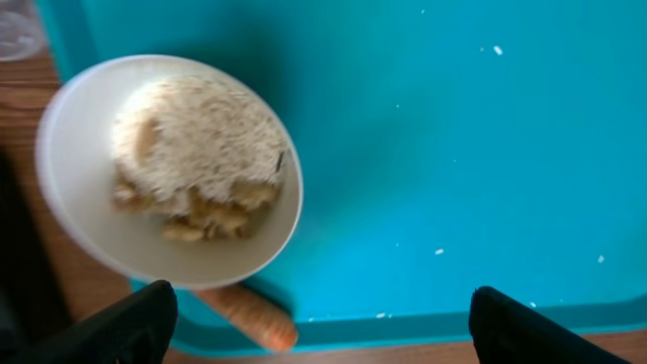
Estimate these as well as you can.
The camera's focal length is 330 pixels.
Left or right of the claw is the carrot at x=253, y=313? Left.
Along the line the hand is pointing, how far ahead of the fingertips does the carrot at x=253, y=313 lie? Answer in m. 0.089 m.
